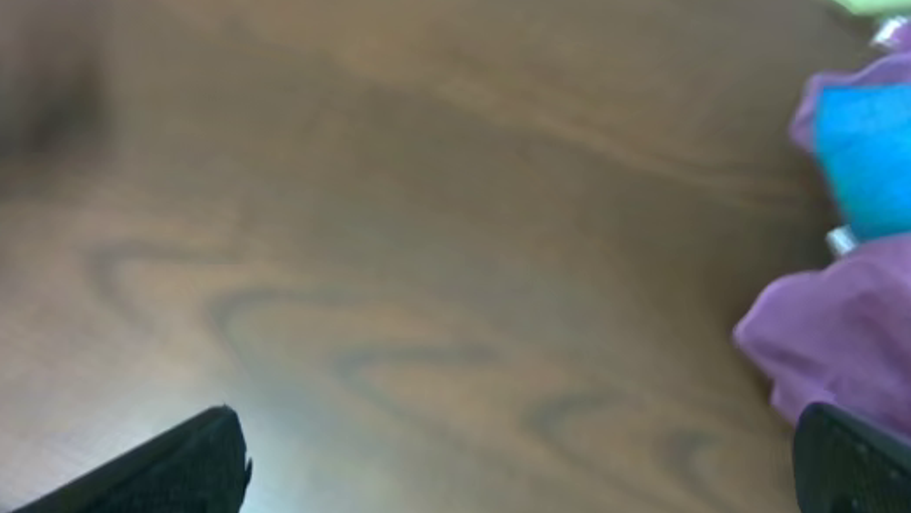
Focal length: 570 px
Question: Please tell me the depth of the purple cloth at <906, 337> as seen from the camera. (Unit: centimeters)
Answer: approx. 37.9 cm

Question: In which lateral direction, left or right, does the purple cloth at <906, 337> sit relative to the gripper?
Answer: right

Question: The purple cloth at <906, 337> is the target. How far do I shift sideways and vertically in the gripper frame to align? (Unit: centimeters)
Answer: 26.5 cm to the right and 14.5 cm down

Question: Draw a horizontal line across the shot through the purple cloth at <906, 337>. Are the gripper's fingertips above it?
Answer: no

